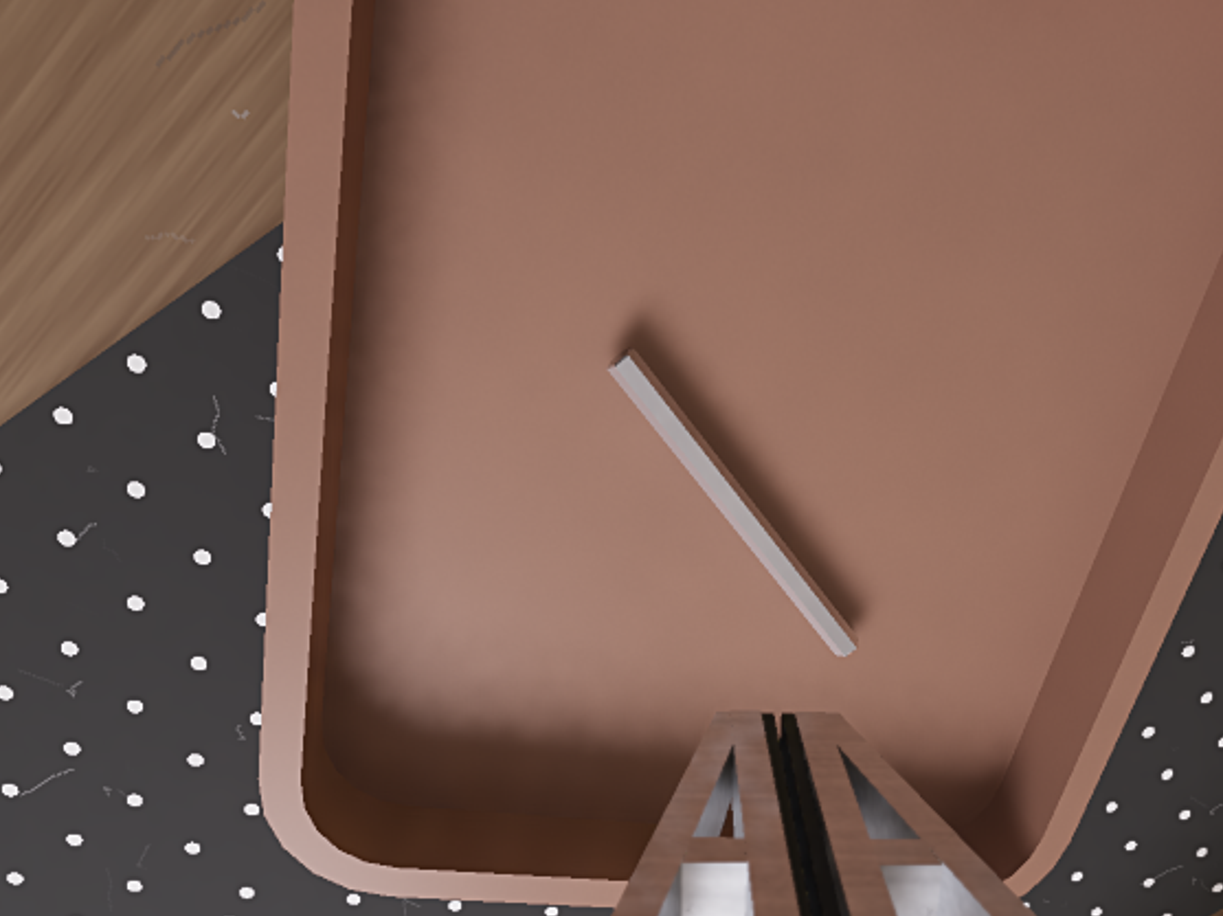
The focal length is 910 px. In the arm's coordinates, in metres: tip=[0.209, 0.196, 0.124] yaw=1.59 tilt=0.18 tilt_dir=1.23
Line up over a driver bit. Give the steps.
Driver bit: at (730, 499)
Spot straight below the gripper: (667, 499)
Gap right in the picture ≈ 0.011 m
Gap up in the picture ≈ 0.001 m
Picture right, in the arm's axes = (cos(yaw), sin(yaw)) = (cos(1.59), sin(1.59)) = (-0.019, 1.000)
Picture up, in the arm's axes = (-sin(yaw), cos(yaw)) = (-1.000, -0.019)
Move = gap right · picture right + gap up · picture up = 0.011 · (-0.019, 1.000) + 0.001 · (-1.000, -0.019) = (-0.001, 0.011) m
Goal = tip + move = (0.209, 0.196) + (-0.001, 0.011) = (0.208, 0.207) m
Length of the move = √((-0.001)² + 0.011²) = 0.011 m
Lined up before moving (within 0.02 m)? 0.011 < 0.02, so yes
